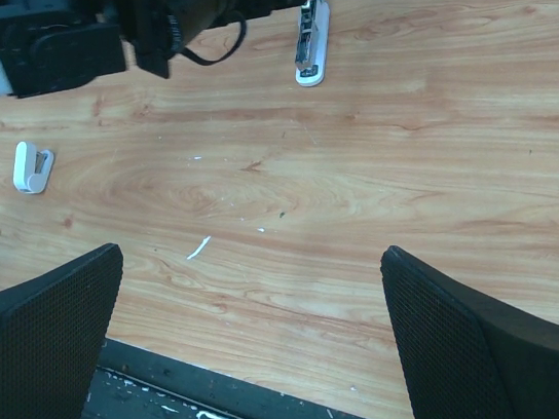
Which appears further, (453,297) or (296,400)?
(296,400)

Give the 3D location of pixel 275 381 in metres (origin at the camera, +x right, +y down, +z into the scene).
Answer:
(-0.003, 0.146, 0.380)

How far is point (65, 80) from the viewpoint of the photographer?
275 millimetres

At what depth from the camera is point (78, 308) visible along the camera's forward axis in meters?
0.116

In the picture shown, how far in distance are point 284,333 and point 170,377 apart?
0.125 meters

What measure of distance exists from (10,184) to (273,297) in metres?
0.461

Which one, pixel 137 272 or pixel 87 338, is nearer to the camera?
pixel 87 338

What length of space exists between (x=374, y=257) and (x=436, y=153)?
106 millimetres

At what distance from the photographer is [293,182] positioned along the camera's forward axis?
43.7 centimetres

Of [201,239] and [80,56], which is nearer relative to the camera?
[80,56]

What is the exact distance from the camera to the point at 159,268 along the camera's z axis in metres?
0.468

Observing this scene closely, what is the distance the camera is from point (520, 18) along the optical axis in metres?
0.396

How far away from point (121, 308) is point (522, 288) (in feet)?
1.245

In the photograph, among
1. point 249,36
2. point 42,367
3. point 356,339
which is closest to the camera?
point 42,367

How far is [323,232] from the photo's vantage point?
1.334 feet

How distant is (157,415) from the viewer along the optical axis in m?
0.415

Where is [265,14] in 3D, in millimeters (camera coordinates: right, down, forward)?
(-12, -166, 371)

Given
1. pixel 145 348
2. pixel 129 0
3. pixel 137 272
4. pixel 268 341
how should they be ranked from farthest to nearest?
pixel 137 272, pixel 145 348, pixel 268 341, pixel 129 0

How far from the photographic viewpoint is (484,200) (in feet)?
1.178

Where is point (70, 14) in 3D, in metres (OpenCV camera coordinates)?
(-0.121, -0.113, 0.248)

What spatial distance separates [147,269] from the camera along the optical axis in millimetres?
475

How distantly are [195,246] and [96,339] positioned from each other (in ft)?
1.095

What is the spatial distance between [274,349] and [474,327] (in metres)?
0.324
